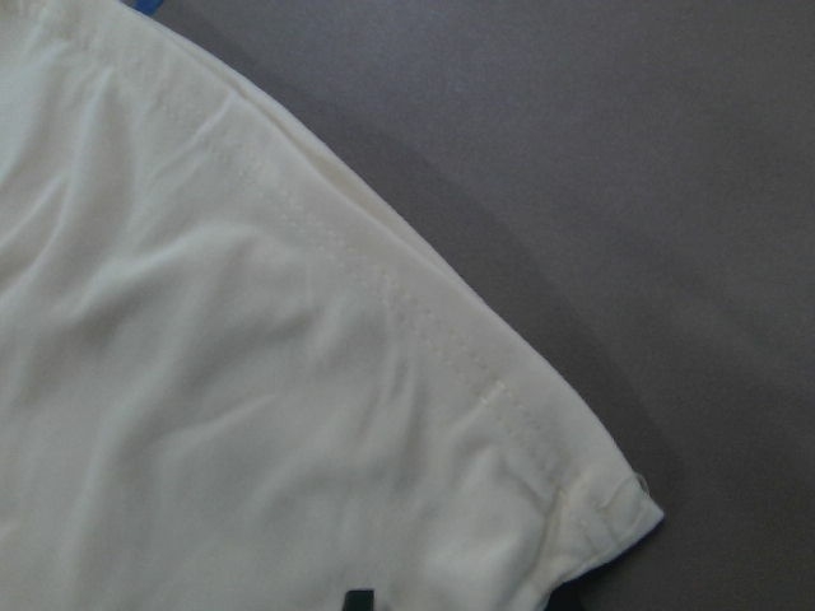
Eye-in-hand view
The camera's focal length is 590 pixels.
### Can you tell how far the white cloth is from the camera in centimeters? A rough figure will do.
17 cm

